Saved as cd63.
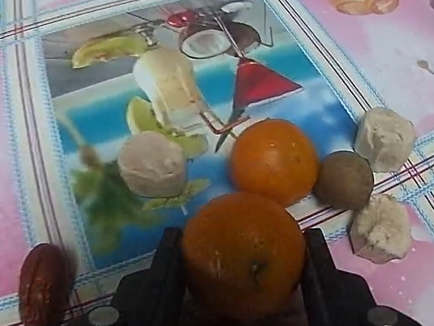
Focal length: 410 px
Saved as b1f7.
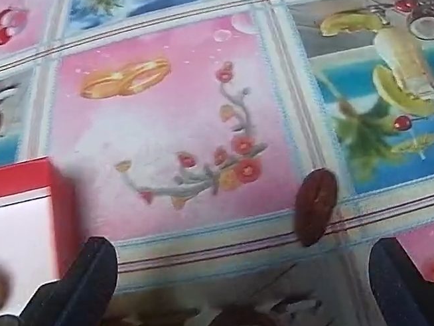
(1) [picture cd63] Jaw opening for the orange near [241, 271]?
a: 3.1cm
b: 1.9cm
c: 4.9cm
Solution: a
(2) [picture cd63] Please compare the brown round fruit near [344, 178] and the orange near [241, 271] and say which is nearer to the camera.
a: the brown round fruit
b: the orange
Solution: b
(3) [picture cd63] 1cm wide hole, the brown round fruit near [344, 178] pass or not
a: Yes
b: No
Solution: b
